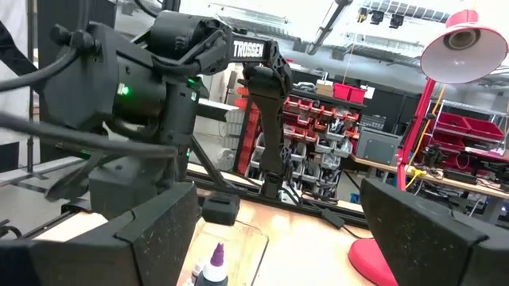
Can you confirm the bottle at (x=212, y=272) lies to the right of the end effector? (Y/N)
N.
How far forward of the tool tip is the bottle at (x=212, y=272), along the tool axis in cm? Leave out the unit.
11.5
